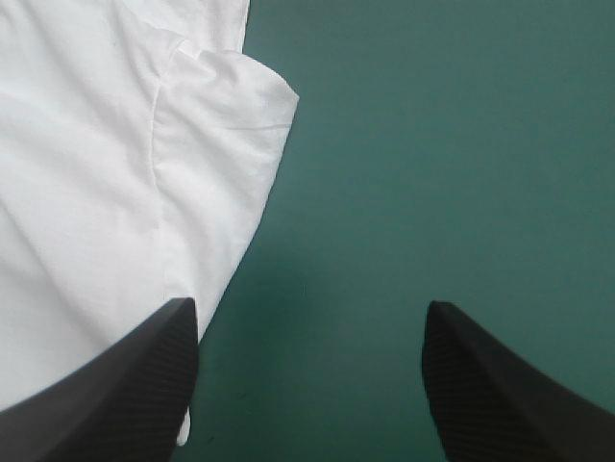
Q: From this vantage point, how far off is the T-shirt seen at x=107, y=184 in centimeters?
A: About 28 cm.
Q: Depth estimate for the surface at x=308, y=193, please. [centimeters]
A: About 31 cm.
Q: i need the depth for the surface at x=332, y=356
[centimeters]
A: About 30 cm.
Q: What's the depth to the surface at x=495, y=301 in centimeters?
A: About 31 cm.
